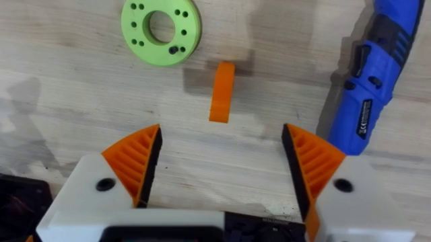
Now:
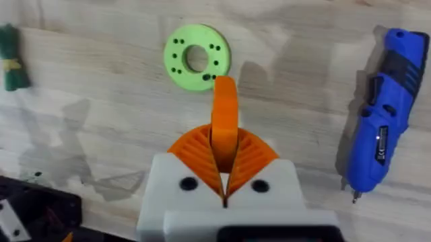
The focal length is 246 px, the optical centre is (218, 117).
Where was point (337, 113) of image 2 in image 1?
[319, 84]
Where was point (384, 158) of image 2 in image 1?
[365, 132]
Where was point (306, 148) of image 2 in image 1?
[286, 122]
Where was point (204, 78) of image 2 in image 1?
[171, 51]
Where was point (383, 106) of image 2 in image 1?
[369, 78]
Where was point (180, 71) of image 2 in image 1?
[142, 43]
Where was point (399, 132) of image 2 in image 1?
[382, 104]
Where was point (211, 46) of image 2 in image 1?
[177, 12]
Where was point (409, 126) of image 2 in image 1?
[393, 97]
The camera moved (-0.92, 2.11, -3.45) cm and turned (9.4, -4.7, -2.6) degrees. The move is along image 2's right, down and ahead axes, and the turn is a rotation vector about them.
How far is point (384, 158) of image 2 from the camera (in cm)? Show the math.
In image 1: (365, 132)
Lens distortion: small
Corrected for the turn = (365, 132) rotated by (-9.4, 4.7, 2.6) degrees = (397, 183)
Shift in y = 183 - 158 = 25 px
Pixels from centre = 183 - 117 = 66 px
Depth = (focal length × move down - pixels from centre × move ahead) / shift = (246 × 2.11 - 66 × (-3.45)) / 25 = (519.06 - (-227.7)) / 25 = 746.76 / 25 = 29.9 cm
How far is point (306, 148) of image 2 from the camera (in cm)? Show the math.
In image 1: (286, 122)
Lens distortion: small
Corrected for the turn = (286, 122) rotated by (-9.4, 4.7, 2.6) degrees = (309, 167)
Shift in y = 167 - 148 = 19 px
Pixels from centre = 167 - 117 = 50 px
Depth = (focal length × move down - pixels from centre × move ahead) / shift = (246 × 2.11 - 50 × (-3.45)) / 19 = (519.06 - (-172.5)) / 19 = 691.56 / 19 = 36.4 cm
